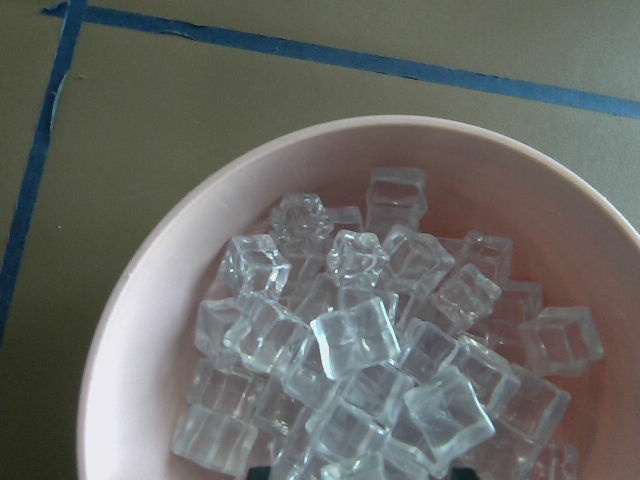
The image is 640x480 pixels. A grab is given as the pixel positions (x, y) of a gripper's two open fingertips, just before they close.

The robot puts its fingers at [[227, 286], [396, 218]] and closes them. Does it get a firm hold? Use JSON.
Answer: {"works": false, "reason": "misses"}

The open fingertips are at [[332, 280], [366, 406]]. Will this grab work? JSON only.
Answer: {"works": true}

